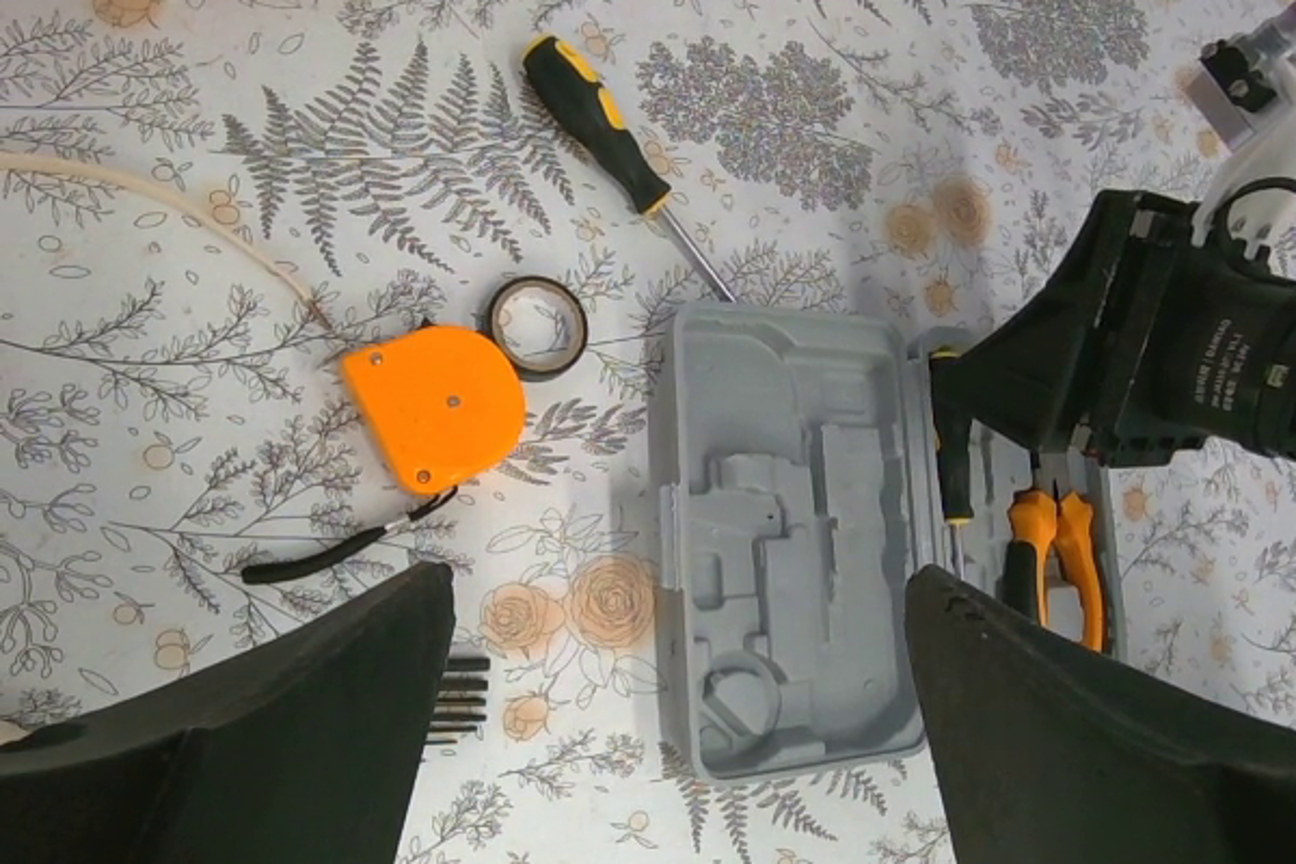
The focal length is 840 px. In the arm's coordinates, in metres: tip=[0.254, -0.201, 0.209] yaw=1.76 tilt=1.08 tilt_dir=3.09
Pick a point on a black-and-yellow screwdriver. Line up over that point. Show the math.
Black-and-yellow screwdriver: pixel (569, 85)
Where the gripper would land: (468, 596)
Error right in the picture ≈ 0.027 m
Error up in the picture ≈ 0.210 m
Picture right, in the arm's axes = (cos(yaw), sin(yaw)) = (cos(1.76), sin(1.76)) = (-0.188, 0.982)
Picture up, in the arm's axes = (-sin(yaw), cos(yaw)) = (-0.982, -0.188)
Move = error right × picture right + error up × picture up = 0.027 × (-0.188, 0.982) + 0.210 × (-0.982, -0.188) = (-0.211, -0.013) m
Target = tip + move = (0.254, -0.201) + (-0.211, -0.013) = (0.043, -0.214) m
Length of the move = √((-0.211)² + (-0.013)²) = 0.211 m
Already lined up (within 0.02 m)? 0.211 ≥ 0.02, so no
